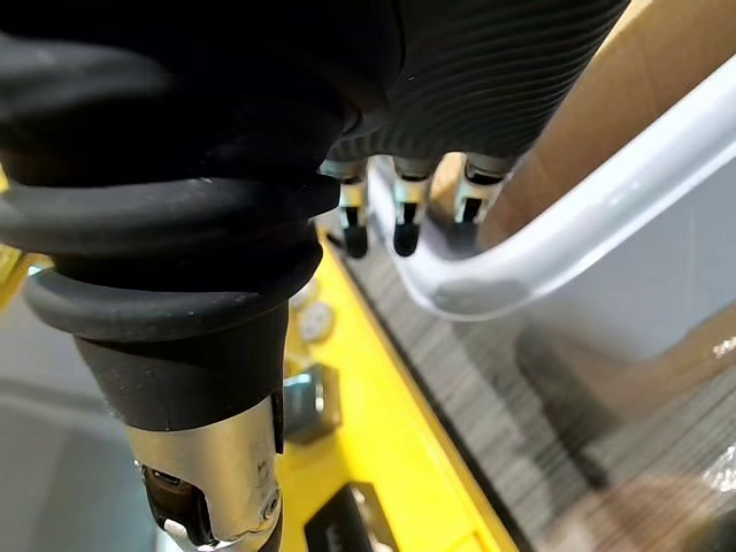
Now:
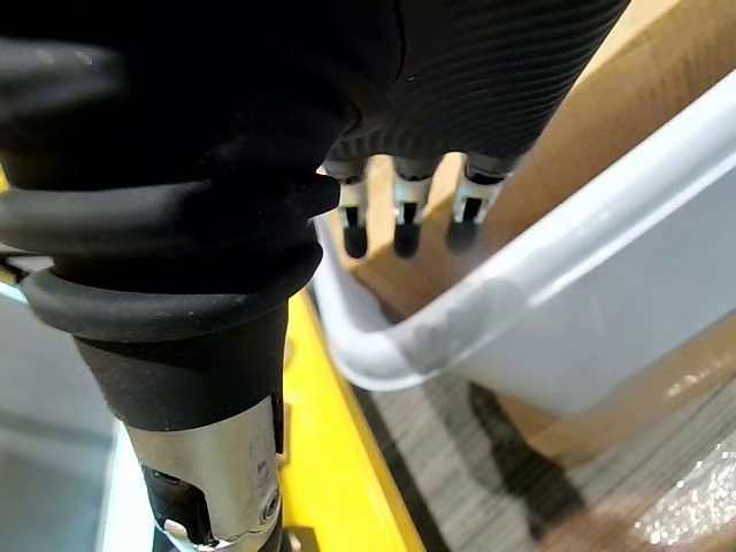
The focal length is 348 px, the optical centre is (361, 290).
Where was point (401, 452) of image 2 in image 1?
[450, 413]
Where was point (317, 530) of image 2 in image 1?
[377, 485]
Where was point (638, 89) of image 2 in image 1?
out of view
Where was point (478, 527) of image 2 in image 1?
[534, 482]
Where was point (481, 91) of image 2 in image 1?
on the gripper
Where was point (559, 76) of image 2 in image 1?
on the gripper
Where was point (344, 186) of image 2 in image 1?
on the gripper
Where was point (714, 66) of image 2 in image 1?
out of view
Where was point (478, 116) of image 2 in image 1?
on the gripper
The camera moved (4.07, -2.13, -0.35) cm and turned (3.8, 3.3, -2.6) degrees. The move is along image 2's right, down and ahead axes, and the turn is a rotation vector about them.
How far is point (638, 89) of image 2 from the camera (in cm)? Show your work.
In image 1: out of view, so can't triangulate
Estimated depth ≈ 15.9 cm
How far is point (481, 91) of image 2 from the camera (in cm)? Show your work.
In image 1: it moves with the camera, so can't triangulate
Estimated depth ≈ 6.8 cm
